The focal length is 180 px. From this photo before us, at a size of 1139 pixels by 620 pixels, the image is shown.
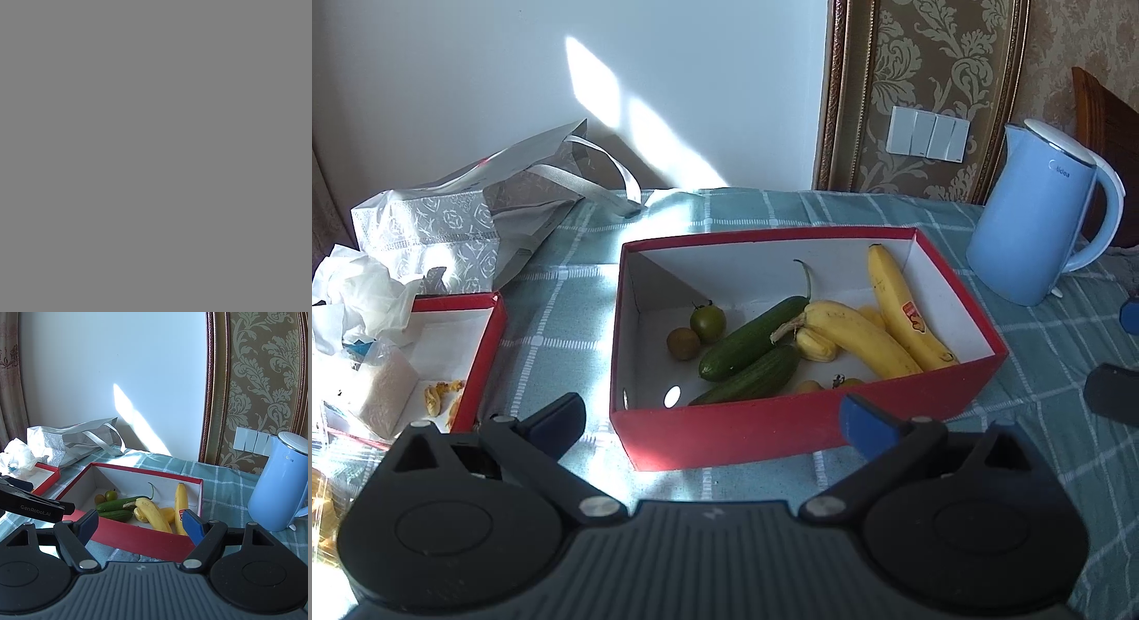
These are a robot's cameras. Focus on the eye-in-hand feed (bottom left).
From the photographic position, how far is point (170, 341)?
592 millimetres

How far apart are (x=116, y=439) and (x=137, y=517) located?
0.511m

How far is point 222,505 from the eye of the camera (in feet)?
1.521

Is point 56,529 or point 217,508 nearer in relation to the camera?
point 56,529

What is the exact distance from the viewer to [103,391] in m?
0.815

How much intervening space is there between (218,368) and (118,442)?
552 millimetres

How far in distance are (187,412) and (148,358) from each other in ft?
0.959

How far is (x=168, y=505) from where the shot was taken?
1.523 ft

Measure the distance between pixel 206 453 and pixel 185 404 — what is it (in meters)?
0.224

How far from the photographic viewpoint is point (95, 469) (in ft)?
1.590

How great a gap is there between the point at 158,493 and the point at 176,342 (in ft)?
1.930

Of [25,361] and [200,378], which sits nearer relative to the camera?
[200,378]

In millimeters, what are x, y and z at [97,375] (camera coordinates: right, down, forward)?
(-277, -457, 779)

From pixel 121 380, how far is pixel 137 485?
1.792 feet

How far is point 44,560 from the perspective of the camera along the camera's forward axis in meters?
0.048

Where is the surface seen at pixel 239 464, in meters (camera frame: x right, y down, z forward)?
(0.356, -0.010, 0.672)

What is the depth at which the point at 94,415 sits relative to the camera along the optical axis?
2.957 feet

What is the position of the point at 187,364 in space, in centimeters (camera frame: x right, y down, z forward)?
(14.1, -40.8, 62.1)

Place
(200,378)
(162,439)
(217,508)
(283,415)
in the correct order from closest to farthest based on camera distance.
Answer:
(217,508) < (283,415) < (200,378) < (162,439)

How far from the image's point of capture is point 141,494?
49.0 cm

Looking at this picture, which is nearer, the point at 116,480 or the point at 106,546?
the point at 106,546

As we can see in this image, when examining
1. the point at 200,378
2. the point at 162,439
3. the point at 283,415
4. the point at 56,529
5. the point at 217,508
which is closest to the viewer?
the point at 56,529

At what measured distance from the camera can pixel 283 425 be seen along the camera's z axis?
530 mm
